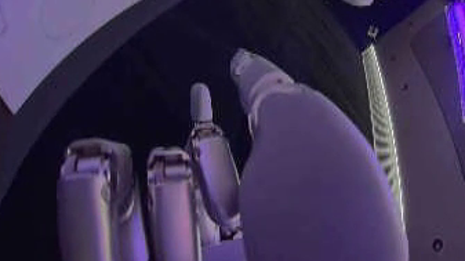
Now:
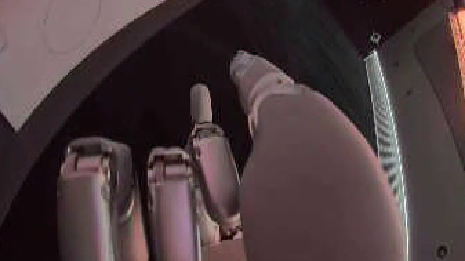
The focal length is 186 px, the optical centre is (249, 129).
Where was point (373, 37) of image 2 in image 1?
[370, 32]
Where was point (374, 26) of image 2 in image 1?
[372, 21]
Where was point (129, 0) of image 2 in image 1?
out of view
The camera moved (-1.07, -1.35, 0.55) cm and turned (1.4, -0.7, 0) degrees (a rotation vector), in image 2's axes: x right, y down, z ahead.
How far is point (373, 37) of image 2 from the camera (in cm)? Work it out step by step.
Same point in image 1: (370, 32)
Lens distortion: too large to triangulate
Depth ≈ 240.4 cm
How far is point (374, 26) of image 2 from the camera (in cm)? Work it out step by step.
Same point in image 1: (372, 21)
Lens distortion: too large to triangulate
Depth ≈ 231.9 cm
